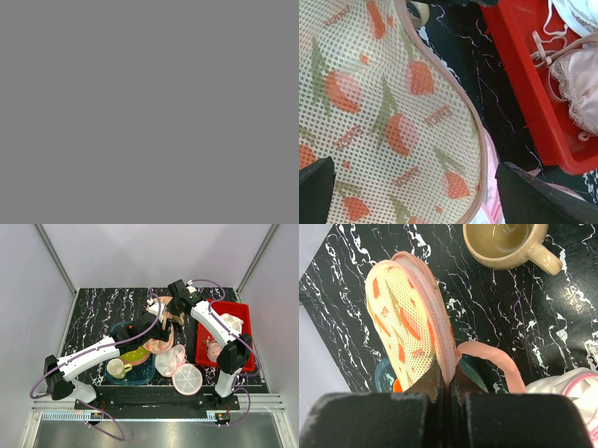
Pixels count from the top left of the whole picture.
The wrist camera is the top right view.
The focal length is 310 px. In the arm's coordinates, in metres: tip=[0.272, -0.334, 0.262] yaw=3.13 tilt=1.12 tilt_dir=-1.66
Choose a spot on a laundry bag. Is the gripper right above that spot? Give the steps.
Laundry bag: pixel (336, 90)
Spot straight below the gripper: (404, 180)
Offset right in the picture: about -0.046 m
Offset up in the picture: about 0.051 m
Picture right, in the arm's axes = (cos(yaw), sin(yaw)) = (cos(3.13), sin(3.13)) = (-1.000, 0.012)
Picture up, in the arm's axes = (-sin(yaw), cos(yaw)) = (-0.012, -1.000)
Move = offset right * picture right + offset up * picture up = -0.046 * (-1.000, 0.012) + 0.051 * (-0.012, -1.000) = (0.045, -0.052) m
Target = tip + move = (0.272, -0.334) + (0.045, -0.052) = (0.317, -0.386) m
Length of the move = sqrt(0.045^2 + (-0.052)^2) = 0.069 m
Lined up (within 0.02 m)? 0.069 >= 0.02, so no
